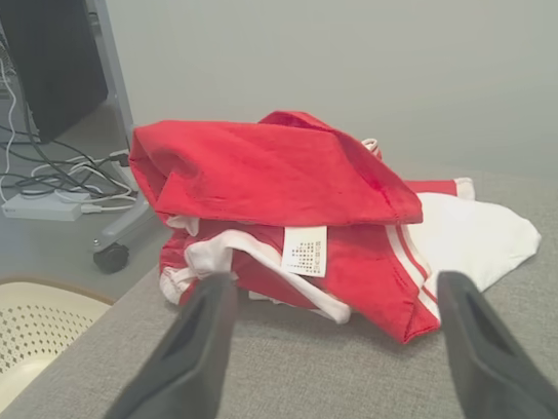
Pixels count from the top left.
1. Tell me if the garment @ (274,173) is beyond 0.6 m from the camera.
No
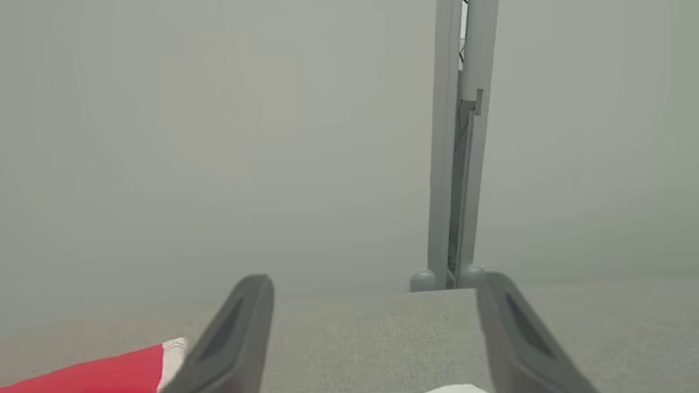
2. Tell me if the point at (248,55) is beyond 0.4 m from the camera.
Yes
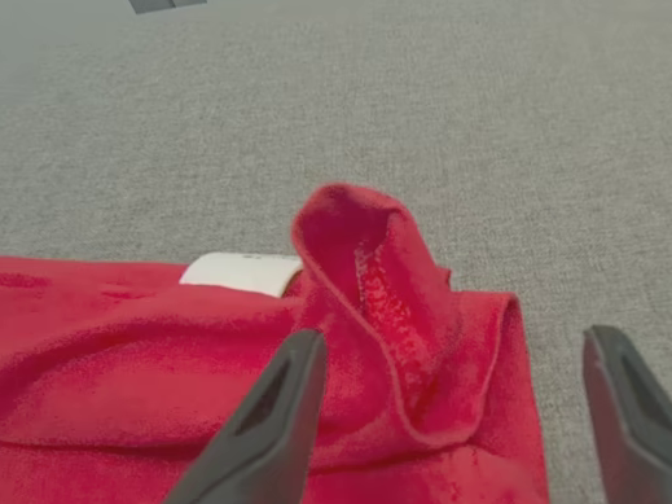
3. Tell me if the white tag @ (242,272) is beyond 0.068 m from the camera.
Yes
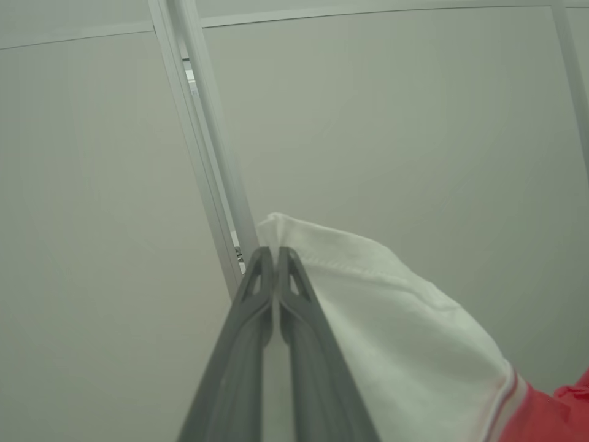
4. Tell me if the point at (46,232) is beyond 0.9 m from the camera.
No
